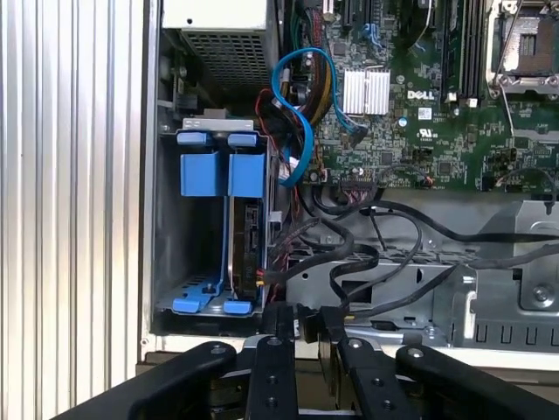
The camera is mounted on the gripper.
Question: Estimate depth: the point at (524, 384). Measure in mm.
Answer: roughly 199 millimeters

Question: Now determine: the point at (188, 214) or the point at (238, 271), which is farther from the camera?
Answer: the point at (188, 214)

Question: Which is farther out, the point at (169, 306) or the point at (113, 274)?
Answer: the point at (113, 274)

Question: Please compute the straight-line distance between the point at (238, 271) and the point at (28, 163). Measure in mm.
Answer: roughly 314 millimeters

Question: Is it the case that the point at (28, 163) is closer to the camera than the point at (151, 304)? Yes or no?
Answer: no

